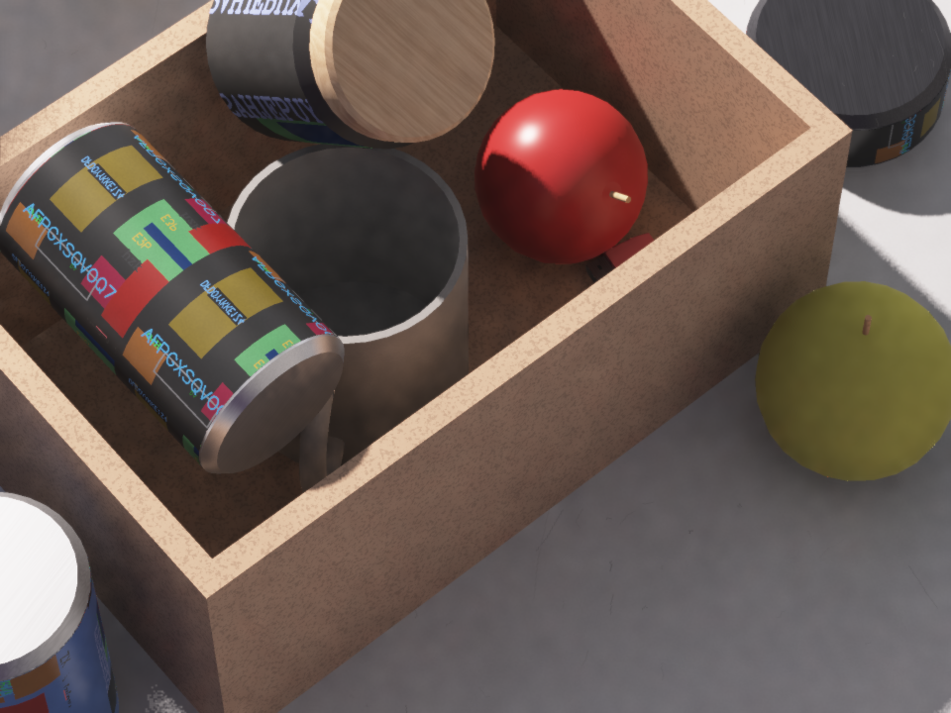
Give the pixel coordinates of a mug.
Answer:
[366,279]

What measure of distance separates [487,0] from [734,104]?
15.6 cm

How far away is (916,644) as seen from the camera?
121.1cm

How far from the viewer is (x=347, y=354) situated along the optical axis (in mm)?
1170

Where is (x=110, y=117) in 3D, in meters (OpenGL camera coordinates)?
(-0.137, 0.090, -1.207)

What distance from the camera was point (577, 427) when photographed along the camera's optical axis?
120.4 centimetres

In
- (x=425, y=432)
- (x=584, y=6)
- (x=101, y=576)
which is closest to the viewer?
(x=425, y=432)

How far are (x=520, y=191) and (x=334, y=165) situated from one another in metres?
0.077

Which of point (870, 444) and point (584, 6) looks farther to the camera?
point (584, 6)

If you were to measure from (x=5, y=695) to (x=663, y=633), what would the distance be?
0.259 meters

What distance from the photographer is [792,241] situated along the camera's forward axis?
1.222 m

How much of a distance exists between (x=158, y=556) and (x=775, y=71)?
0.974ft

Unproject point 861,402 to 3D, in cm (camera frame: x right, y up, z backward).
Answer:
(14.3, -1.7, -119.4)

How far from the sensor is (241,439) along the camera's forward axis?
3.679ft

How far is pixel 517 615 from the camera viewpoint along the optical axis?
1.218m

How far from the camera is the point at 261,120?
47.08 inches

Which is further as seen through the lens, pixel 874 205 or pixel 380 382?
pixel 874 205

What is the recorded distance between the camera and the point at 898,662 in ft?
3.962
